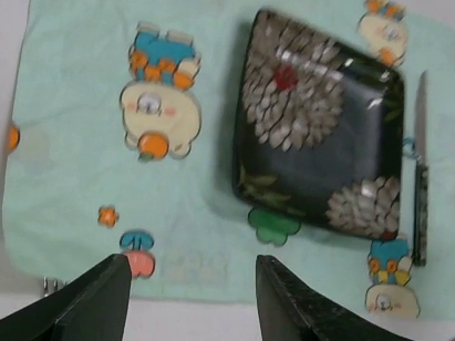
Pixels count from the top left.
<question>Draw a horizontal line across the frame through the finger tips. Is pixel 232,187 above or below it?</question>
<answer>above</answer>
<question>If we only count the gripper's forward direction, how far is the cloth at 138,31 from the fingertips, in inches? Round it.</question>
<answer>approx. 11 inches</answer>
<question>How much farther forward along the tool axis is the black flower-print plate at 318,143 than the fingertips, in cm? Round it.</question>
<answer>approx. 24 centimeters</answer>
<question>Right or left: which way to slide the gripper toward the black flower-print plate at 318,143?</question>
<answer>right</answer>
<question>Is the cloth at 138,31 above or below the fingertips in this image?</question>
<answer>above</answer>
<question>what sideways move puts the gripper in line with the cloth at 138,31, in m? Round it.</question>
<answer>0.05 meters left</answer>
